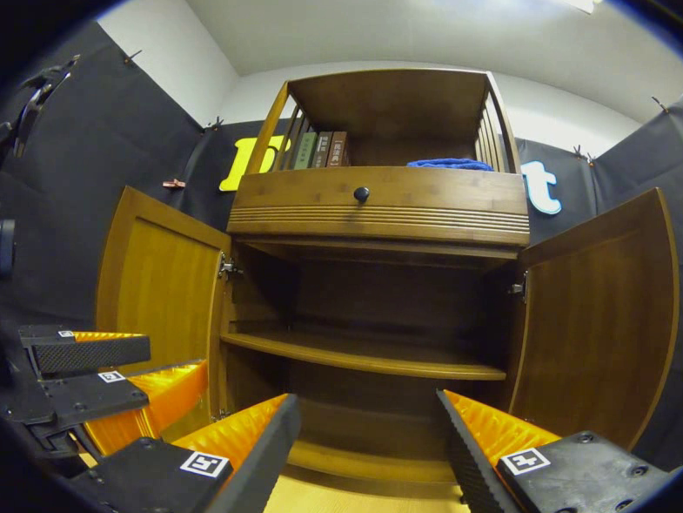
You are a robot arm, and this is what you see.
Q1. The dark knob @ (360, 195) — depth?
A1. It's about 45.7 centimeters away.

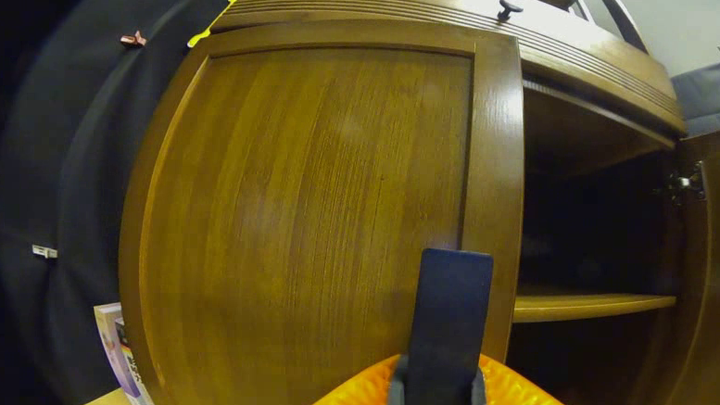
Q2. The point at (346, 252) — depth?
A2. It's about 16.8 centimeters away.

